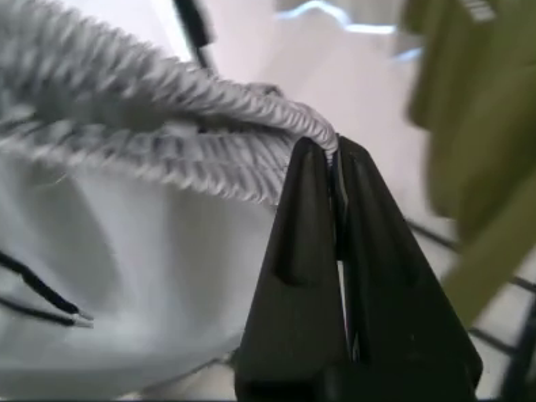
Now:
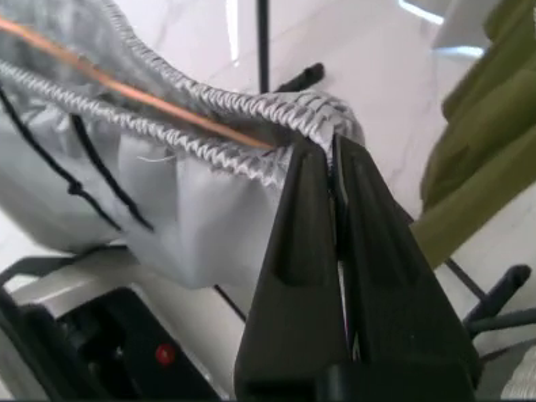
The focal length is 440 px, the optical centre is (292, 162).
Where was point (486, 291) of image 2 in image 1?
[534, 281]
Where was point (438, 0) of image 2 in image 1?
[382, 12]
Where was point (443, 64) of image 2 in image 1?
[404, 70]
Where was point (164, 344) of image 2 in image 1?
out of view
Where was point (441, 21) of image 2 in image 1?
[390, 29]
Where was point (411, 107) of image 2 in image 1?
[392, 122]
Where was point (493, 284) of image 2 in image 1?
out of view
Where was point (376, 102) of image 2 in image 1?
[356, 128]
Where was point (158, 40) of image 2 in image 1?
hidden
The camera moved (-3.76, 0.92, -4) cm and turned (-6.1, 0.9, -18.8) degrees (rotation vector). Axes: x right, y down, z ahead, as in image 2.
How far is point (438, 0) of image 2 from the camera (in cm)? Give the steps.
Same point in image 1: (382, 12)
Lens distortion: small
With the camera's turn undone = (382, 12) rotated by (6.1, -0.9, 18.8) degrees = (431, -3)
Disparity in x = 431 − 438 = -7 px, too small to triangulate
Estimated depth ≈ 128.3 cm
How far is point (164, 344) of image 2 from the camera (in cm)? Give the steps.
Same point in image 1: out of view, so can't triangulate
Estimated depth ≈ 69.2 cm
